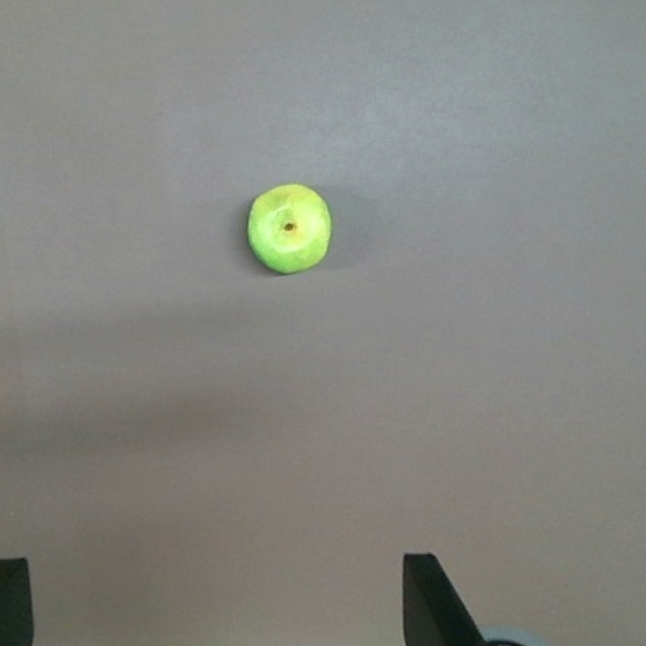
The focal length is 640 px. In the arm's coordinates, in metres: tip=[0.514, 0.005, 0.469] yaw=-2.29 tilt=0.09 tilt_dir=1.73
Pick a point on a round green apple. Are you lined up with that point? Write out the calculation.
Round green apple: pixel (290, 219)
Spot straight below the gripper: (271, 309)
Gap right in the picture ≈ 0.018 m
Gap up in the picture ≈ 0.087 m
Picture right, in the arm's axes = (cos(yaw), sin(yaw)) = (cos(-2.29), sin(-2.29)) = (-0.659, -0.752)
Picture up, in the arm's axes = (-sin(yaw), cos(yaw)) = (0.752, -0.659)
Move = gap right · picture right + gap up · picture up = 0.018 · (-0.659, -0.752) + 0.087 · (0.752, -0.659) = (0.054, -0.071) m
Target = tip + move = (0.514, 0.005) + (0.054, -0.071) = (0.568, -0.066) m
Distance to move = √(0.054² + (-0.071)²) = 0.089 m
Lined up (within 0.02 m)? 0.089 ≥ 0.02, so no
